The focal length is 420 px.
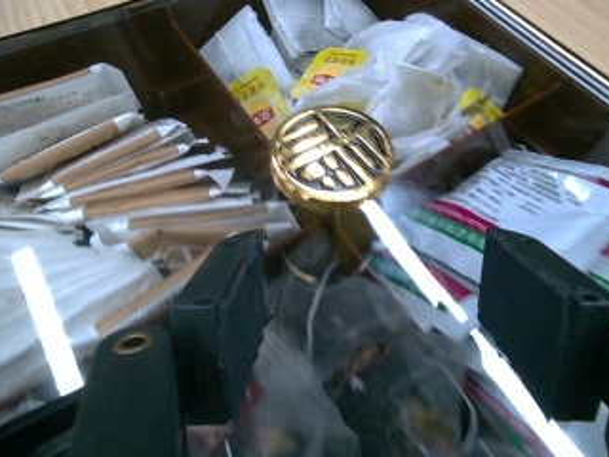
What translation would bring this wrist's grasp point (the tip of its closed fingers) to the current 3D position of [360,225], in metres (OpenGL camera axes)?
(0.001, 0.007, -0.026)

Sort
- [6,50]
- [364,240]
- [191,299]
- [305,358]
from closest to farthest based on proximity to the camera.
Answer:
[191,299]
[305,358]
[364,240]
[6,50]

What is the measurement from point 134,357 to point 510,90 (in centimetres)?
19.4

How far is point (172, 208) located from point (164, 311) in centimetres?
3.6

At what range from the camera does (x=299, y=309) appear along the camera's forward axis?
0.116 metres

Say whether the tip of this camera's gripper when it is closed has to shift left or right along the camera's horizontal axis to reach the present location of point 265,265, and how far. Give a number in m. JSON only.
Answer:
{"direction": "left", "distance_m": 0.030}

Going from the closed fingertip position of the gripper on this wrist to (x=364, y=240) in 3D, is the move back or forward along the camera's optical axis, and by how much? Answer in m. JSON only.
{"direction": "forward", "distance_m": 0.024}

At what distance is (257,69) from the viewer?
183 mm

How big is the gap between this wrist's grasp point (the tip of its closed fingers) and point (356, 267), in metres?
0.015

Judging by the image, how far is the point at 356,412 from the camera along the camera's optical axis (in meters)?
0.103

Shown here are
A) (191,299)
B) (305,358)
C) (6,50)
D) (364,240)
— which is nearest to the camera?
(191,299)

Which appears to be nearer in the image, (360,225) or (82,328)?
(82,328)

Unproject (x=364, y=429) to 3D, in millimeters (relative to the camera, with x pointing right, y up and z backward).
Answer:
(15, -50, -101)

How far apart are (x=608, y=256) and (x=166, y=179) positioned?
0.160 meters

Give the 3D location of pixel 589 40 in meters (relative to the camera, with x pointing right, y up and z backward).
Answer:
(0.198, 0.131, -0.270)

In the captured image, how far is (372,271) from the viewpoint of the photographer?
0.124 m

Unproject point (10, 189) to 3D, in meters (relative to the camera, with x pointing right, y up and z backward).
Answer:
(-0.108, 0.014, -0.161)

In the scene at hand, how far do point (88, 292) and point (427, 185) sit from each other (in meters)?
0.120

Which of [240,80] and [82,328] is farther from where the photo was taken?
[240,80]

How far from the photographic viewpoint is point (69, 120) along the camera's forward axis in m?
0.168

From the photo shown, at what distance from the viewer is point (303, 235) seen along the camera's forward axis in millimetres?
132

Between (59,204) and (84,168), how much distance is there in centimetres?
2.1

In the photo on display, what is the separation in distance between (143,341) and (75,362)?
0.196ft

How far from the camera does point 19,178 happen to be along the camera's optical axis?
0.532ft

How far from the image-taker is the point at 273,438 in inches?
3.89

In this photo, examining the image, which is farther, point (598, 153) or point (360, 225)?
point (598, 153)

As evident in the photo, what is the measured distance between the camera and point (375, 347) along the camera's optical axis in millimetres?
110
